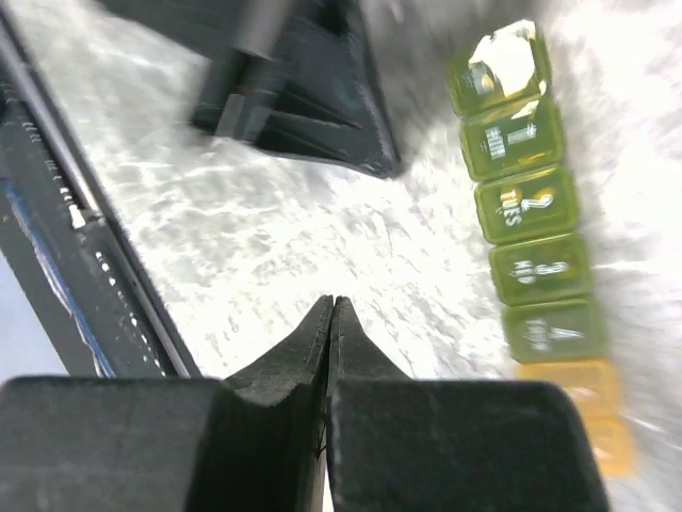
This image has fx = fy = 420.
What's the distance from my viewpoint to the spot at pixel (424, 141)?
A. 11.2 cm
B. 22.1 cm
B. 22.1 cm
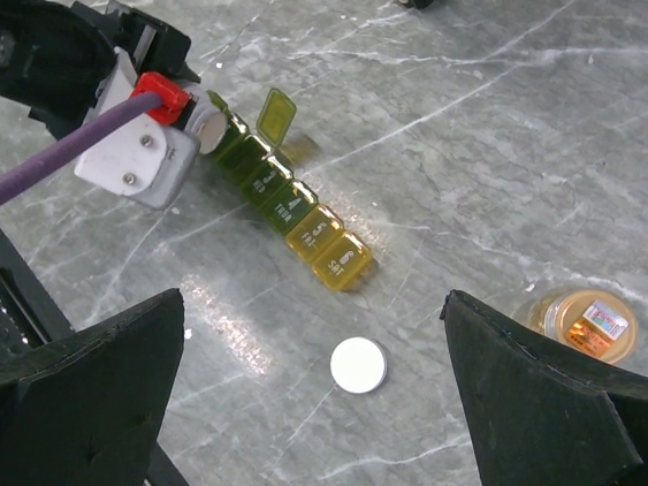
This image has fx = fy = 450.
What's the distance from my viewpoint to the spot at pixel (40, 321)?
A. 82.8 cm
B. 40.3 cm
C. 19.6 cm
B. 40.3 cm
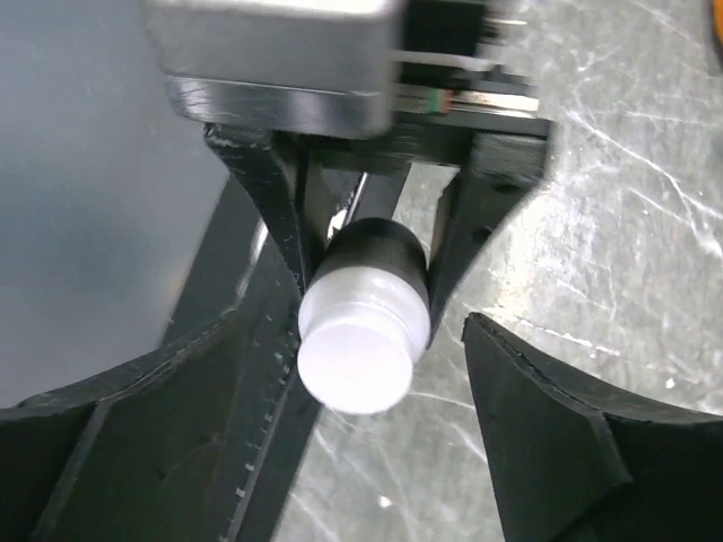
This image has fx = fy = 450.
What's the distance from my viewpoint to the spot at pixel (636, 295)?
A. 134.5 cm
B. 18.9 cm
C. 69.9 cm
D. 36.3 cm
D. 36.3 cm
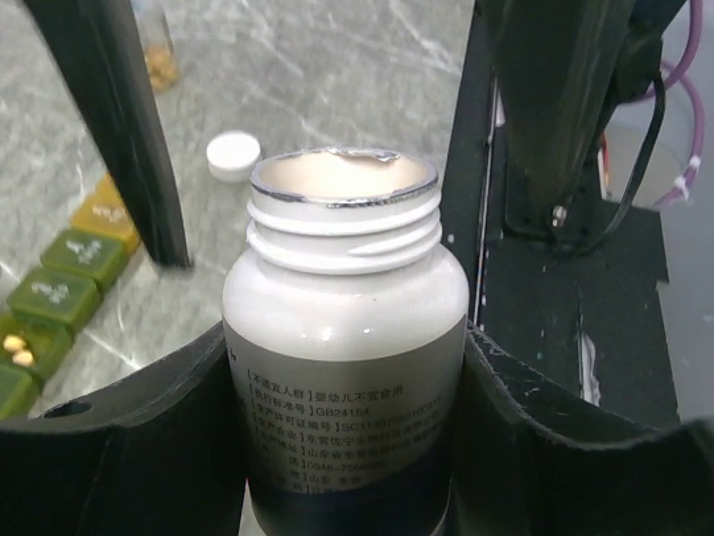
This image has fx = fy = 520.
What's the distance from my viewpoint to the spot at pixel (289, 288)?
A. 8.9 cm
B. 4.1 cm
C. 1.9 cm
A. 8.9 cm
